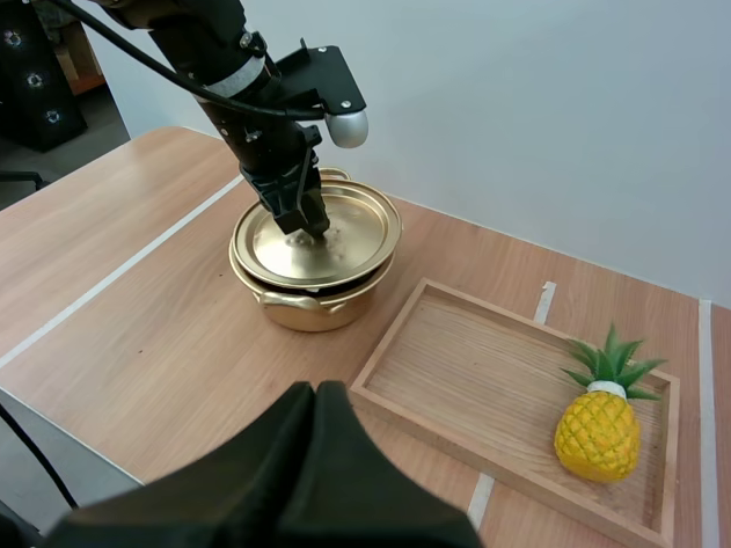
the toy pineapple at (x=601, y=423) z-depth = 33 cm
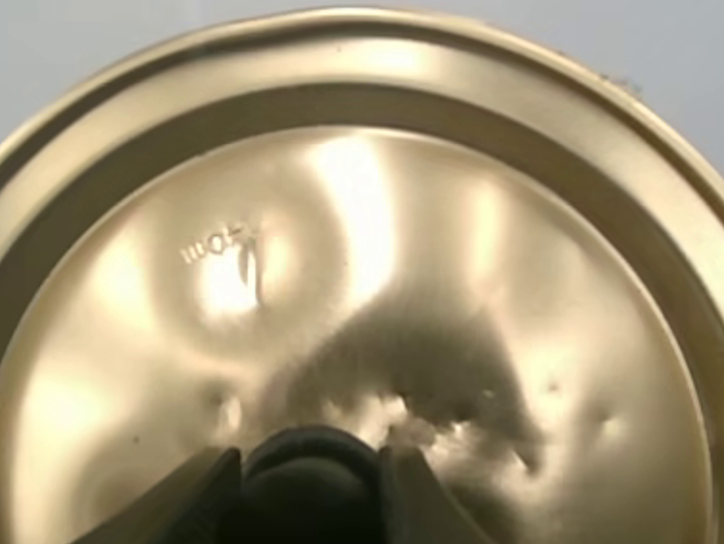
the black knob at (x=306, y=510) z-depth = 11 cm
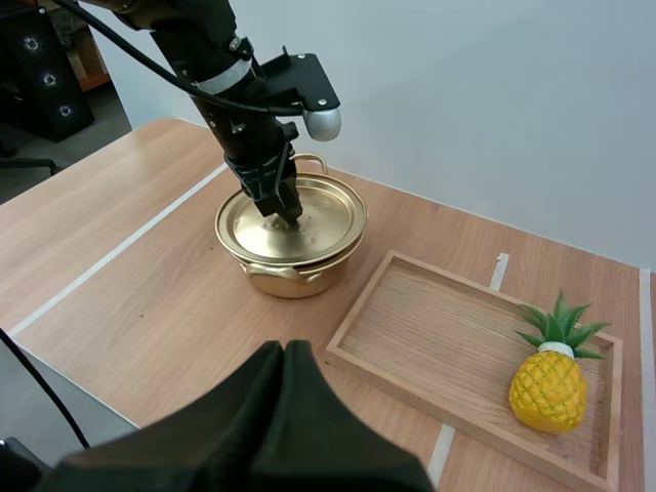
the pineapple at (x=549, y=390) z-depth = 32 cm
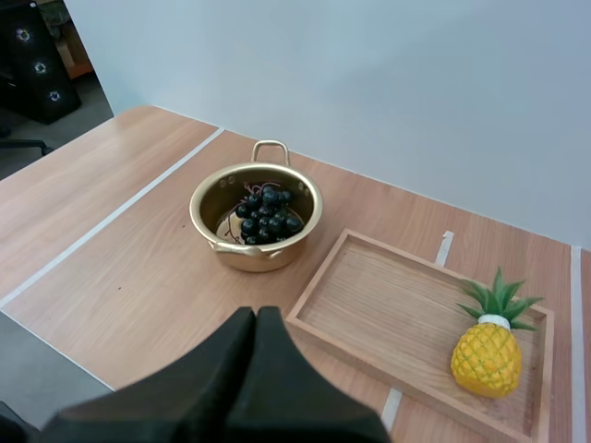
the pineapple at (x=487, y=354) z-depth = 32 cm
